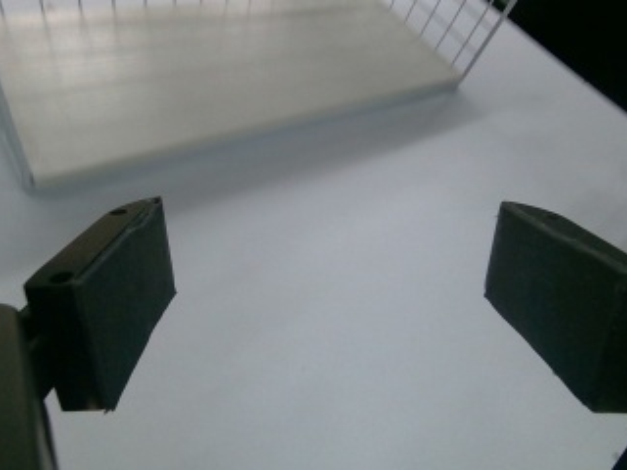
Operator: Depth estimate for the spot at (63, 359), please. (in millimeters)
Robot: About 72 millimetres.
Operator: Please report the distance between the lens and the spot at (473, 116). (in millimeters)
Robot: About 422 millimetres.
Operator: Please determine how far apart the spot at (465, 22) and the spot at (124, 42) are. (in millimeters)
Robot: About 431 millimetres.
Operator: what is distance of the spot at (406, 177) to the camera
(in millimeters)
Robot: About 340 millimetres.
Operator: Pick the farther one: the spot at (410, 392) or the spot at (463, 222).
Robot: The spot at (463, 222).
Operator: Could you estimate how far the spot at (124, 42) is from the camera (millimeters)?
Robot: About 309 millimetres.
